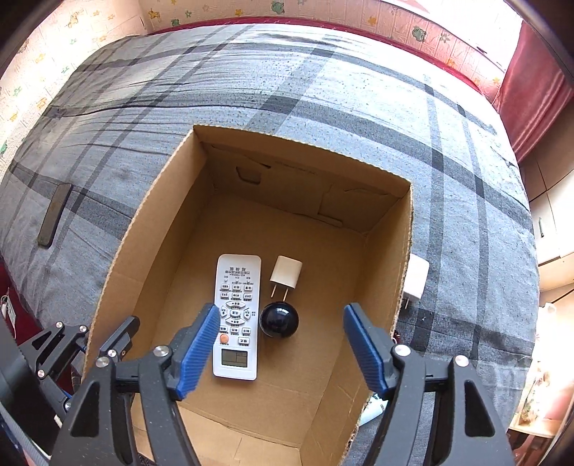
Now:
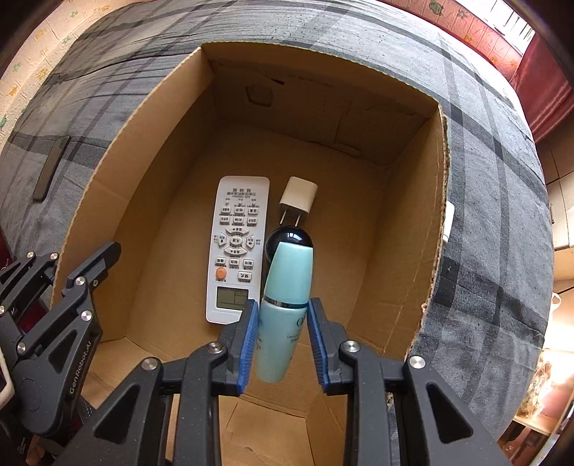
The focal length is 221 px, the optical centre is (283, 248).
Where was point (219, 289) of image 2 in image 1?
[223, 350]
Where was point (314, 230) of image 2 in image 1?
[301, 298]
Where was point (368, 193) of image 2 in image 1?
[349, 261]
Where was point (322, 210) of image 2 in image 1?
[308, 280]
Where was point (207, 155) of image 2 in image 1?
[205, 229]
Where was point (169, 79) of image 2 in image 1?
[168, 168]
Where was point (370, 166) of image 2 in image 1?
[351, 235]
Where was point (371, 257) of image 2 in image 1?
hidden
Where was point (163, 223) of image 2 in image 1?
[170, 291]
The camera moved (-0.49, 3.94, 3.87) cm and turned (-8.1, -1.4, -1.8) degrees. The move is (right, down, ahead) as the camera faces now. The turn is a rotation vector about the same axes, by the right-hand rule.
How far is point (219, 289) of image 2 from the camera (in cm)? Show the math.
Same point in image 1: (223, 350)
Lens distortion: too large to triangulate
Depth by eye ≈ 18.1 cm
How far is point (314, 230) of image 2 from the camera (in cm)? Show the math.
Same point in image 1: (301, 298)
Lens distortion: small
Corrected for the turn = (301, 298) rotated by (8.1, 1.4, 1.8) degrees = (305, 267)
Disparity in y = 267 - 230 = 37 px
Pixels from centre = 267 - 248 = 19 px
Depth = (focal length · move down - pixels from centre · move ahead) / disparity = (221 · 3.94 - 19 · 3.87) / 37 = (870.74 - 73.53) / 37 = 797.21 / 37 = 21.5 cm
